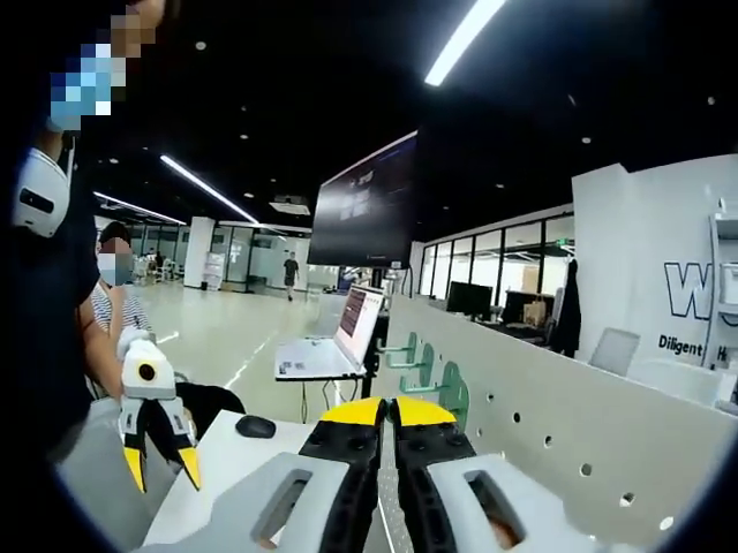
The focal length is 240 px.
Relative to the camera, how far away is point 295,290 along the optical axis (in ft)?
16.872

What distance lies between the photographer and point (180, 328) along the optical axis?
113.61 inches

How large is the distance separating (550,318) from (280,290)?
16.530ft

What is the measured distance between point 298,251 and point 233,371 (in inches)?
133.44

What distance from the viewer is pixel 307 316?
16.180 feet

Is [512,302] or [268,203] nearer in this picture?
[512,302]

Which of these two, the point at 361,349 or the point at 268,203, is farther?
the point at 268,203

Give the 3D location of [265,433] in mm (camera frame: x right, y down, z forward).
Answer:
(-268, 341, 431)

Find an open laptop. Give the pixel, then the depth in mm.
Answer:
(329, 346), 887 mm

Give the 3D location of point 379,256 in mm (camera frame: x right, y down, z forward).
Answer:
(-9, -66, 580)

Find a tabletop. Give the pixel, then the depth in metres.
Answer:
(219,461), 0.301 metres

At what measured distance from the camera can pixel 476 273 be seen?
4.707 m

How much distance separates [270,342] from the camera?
11.133ft

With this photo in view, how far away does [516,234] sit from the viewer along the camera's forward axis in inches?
156.29

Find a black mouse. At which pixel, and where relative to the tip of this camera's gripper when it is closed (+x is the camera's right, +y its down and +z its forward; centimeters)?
(255, 426), offset (-30.6, 27.3, 30.5)

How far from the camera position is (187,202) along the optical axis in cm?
421.8

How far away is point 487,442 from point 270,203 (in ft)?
18.364

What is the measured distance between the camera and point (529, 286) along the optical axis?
358.0 cm

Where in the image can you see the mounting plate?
(577, 426)

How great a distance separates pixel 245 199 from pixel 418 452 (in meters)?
5.911

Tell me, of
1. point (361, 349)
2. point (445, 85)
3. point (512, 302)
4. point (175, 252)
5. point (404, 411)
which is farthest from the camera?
point (175, 252)

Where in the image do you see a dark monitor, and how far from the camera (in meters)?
(367, 207), 0.649 meters
